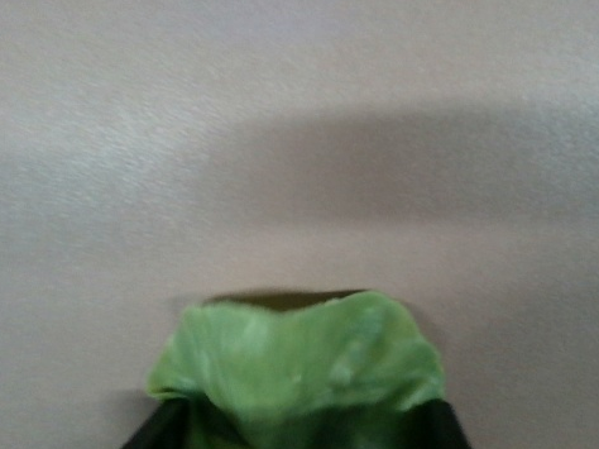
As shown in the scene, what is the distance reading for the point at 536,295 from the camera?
136mm

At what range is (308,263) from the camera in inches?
5.47

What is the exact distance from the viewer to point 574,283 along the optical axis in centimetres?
13.5

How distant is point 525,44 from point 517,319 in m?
0.077

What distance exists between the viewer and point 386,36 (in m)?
0.130

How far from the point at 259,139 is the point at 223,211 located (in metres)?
0.022

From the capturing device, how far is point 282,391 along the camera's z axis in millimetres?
126

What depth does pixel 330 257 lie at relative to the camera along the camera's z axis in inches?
5.45

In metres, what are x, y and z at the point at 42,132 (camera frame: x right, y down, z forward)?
(-0.069, -0.025, 0.139)

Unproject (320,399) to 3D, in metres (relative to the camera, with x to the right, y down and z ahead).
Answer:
(0.006, 0.046, 0.128)

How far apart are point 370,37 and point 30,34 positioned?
8.9cm

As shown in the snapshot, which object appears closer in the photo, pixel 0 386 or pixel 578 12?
pixel 578 12

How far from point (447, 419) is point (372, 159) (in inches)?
2.94

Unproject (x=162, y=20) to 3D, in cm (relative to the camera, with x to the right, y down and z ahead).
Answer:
(-3.6, -5.3, 13.3)

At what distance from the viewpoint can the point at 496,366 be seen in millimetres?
140

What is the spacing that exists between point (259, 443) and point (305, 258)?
0.051 m

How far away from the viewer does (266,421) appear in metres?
0.127

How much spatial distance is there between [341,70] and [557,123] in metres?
0.061

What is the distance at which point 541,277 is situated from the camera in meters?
0.136
